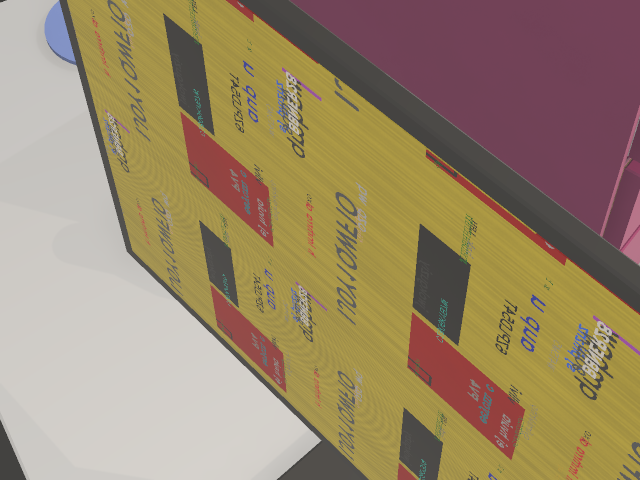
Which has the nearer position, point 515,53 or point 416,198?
point 416,198

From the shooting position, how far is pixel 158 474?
0.75m

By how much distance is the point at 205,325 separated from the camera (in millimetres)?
713

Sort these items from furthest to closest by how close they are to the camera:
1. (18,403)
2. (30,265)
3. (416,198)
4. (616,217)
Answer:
(30,265)
(18,403)
(616,217)
(416,198)

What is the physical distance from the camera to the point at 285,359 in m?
0.64

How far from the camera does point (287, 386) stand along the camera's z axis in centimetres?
66.0

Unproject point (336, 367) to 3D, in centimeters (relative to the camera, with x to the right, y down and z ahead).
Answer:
(0.8, 6.2, 58.2)

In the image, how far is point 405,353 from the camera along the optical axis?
50.7 cm

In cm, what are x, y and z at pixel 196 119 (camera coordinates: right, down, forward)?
(-5.4, -5.3, 52.8)

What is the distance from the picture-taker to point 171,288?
0.72m

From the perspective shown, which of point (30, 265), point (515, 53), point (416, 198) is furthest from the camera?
point (30, 265)

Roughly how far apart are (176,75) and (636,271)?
238 millimetres

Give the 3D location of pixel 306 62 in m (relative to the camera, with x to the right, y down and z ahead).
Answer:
(-0.005, -0.062, 0.419)

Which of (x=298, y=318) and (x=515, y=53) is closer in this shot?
(x=298, y=318)

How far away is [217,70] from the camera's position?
18.90 inches

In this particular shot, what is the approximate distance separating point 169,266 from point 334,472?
166 millimetres

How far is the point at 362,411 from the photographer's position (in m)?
0.59

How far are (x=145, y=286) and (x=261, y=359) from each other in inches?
7.47

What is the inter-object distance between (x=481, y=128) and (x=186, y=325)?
0.795ft

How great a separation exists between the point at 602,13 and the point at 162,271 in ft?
0.95

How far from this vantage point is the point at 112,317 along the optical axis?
2.684 feet

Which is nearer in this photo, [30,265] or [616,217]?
[616,217]

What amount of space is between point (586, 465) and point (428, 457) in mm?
130
